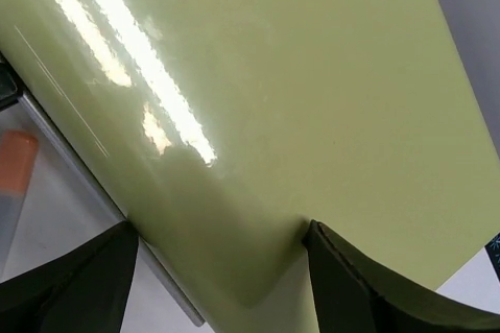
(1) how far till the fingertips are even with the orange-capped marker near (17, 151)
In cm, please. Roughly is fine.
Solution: 11 centimetres forward.
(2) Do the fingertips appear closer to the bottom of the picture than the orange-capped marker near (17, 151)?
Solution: Yes.
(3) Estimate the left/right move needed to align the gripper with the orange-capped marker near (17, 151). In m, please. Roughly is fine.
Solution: 0.15 metres left, roughly.
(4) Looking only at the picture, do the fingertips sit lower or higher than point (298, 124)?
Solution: The fingertips are lower in the picture.
